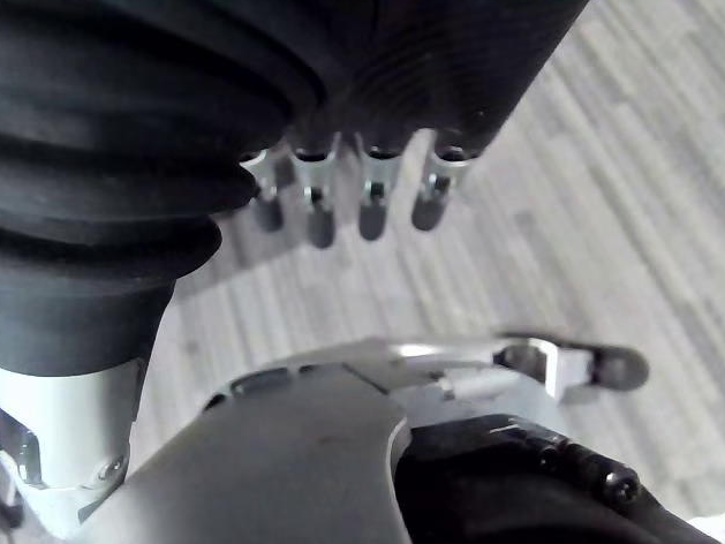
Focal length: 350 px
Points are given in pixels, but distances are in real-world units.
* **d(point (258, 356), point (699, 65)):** 91 cm
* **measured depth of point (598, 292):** 54 cm
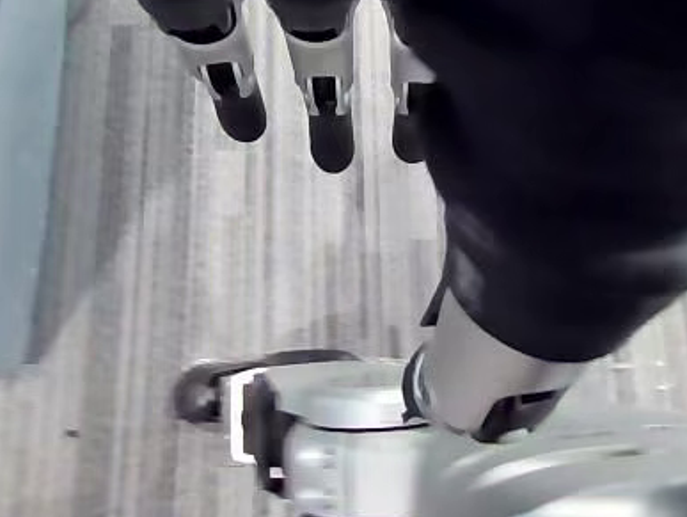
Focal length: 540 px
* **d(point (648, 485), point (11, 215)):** 58 cm
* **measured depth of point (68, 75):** 59 cm
